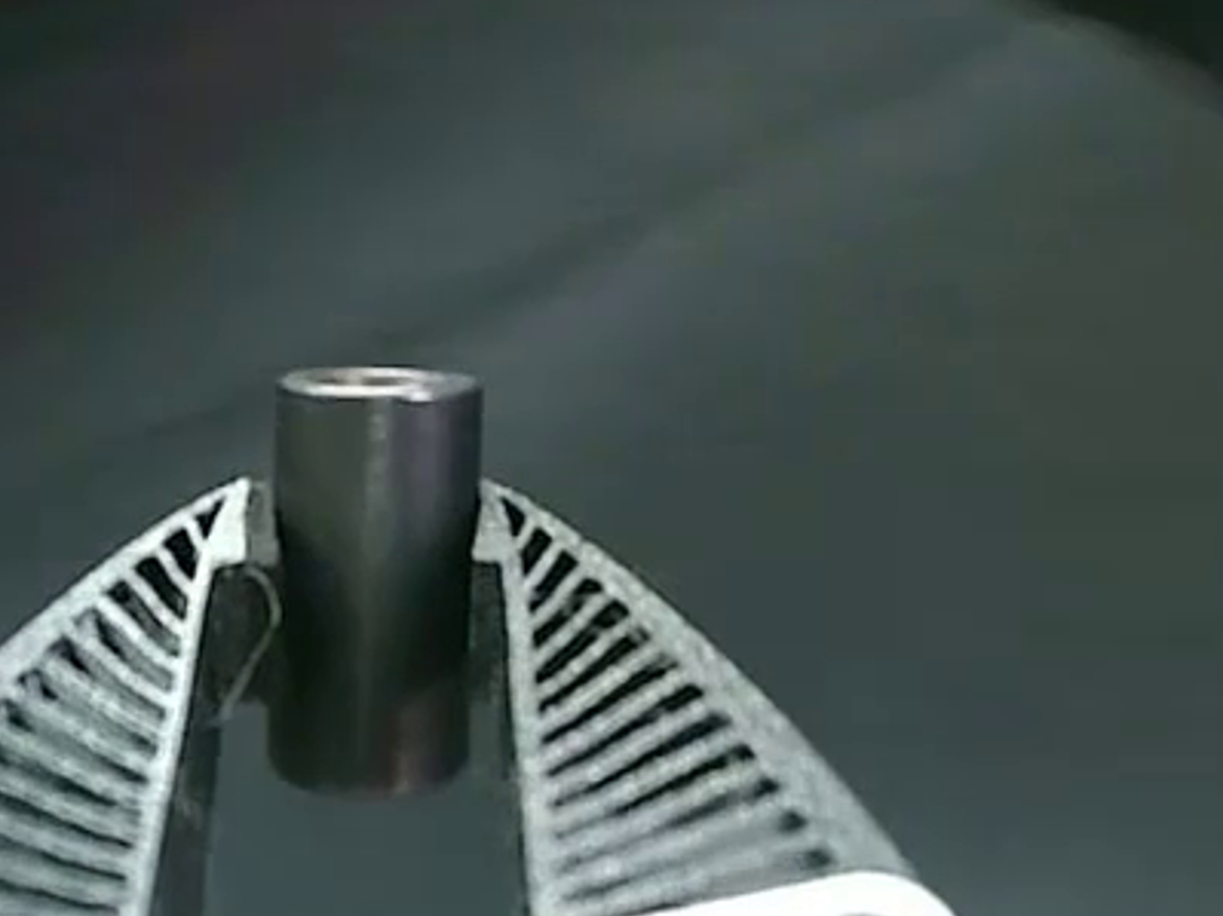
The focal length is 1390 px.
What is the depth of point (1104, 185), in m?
0.371
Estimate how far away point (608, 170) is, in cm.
36.7
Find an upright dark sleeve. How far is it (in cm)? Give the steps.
Position in the image: (378, 626)
Opposite edges: (279, 575), (469, 585)
Apparent size = sqrt((469 - 279)^2 + (585 - 575)^2) = 190 px
Physical size ≈ 1.7 cm
Distance = focal length * physical size / apparent size = 1390 * 1.7 / 190 = 12.4 cm
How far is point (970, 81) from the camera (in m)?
0.402
